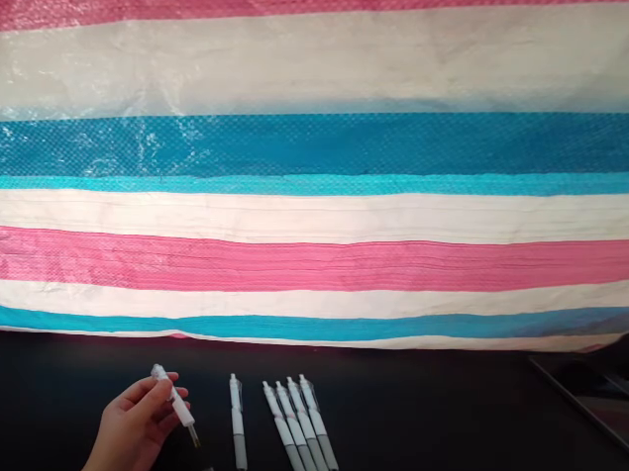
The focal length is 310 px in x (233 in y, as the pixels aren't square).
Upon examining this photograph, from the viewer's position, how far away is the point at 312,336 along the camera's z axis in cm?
39.5

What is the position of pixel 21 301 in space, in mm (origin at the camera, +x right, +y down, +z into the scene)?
(-306, 90, 245)

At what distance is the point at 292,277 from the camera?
0.994 feet

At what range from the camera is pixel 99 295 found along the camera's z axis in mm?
262

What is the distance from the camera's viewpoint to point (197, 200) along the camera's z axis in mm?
240

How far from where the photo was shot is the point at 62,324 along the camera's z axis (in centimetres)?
28.5

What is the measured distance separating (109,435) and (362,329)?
0.31m

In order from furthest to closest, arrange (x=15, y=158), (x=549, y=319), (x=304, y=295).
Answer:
1. (x=549, y=319)
2. (x=304, y=295)
3. (x=15, y=158)

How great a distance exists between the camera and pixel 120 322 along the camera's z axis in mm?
300

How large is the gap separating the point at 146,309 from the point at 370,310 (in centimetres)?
24.2

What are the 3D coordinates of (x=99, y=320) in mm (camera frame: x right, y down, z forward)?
(-238, 128, 291)

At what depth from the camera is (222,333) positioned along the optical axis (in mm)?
352

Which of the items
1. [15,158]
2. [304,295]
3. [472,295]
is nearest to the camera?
[15,158]

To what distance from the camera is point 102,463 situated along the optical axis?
187 millimetres

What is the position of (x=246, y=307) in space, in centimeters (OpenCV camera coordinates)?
(-6.7, 10.1, 32.3)

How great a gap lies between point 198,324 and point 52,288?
0.17 meters

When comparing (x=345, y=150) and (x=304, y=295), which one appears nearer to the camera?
(x=345, y=150)

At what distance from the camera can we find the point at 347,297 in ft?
1.12

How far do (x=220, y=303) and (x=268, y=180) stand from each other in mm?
171

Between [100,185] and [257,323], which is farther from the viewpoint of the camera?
[257,323]

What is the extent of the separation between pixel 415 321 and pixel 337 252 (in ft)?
0.62

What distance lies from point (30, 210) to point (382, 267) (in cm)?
33.9

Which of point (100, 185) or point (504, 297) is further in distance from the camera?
point (504, 297)
